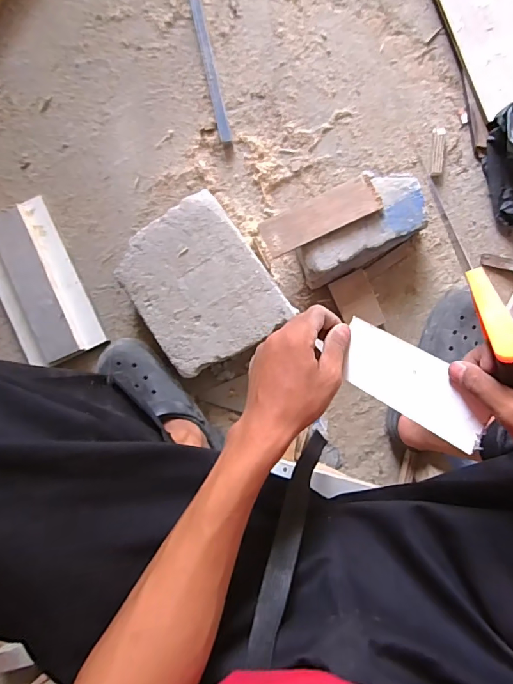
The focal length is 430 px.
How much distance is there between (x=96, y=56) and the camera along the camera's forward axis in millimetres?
739

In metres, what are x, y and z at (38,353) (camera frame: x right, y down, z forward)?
(-0.356, 0.016, 0.752)

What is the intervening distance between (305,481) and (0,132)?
0.78 metres

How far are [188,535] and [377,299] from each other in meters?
0.50

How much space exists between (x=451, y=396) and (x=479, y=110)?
21.71 inches

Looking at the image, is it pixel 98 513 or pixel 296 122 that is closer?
pixel 98 513

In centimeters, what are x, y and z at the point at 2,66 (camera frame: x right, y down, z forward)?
(-44.0, -48.3, 76.3)

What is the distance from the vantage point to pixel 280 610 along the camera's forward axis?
35.9 centimetres

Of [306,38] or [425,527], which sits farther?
[306,38]

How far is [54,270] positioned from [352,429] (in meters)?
0.57

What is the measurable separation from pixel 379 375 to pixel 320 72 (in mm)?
571

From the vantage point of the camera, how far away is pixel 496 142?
2.083 feet

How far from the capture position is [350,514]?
1.442 feet

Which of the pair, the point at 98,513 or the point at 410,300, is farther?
the point at 410,300

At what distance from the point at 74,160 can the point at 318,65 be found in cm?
45.0

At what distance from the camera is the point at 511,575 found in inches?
13.99

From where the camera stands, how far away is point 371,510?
0.42 meters

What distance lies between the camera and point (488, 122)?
64.2 centimetres

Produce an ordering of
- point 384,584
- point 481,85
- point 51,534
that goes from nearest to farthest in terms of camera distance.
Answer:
point 51,534
point 384,584
point 481,85

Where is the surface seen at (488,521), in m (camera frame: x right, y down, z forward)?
(0.203, 0.156, 0.371)

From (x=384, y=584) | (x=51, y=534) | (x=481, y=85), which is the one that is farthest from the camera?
(x=481, y=85)

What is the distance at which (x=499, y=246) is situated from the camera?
681mm

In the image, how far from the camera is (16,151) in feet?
2.54
